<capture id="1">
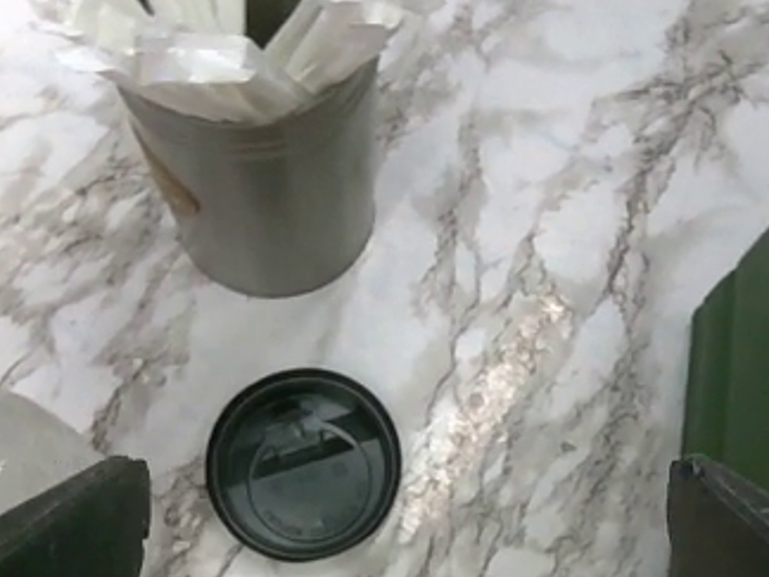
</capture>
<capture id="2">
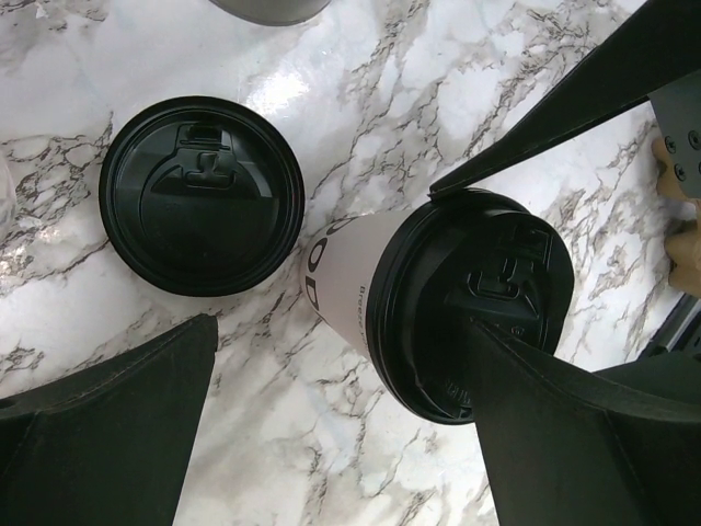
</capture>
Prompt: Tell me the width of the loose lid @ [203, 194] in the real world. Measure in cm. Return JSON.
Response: {"estimate_cm": 9.2}

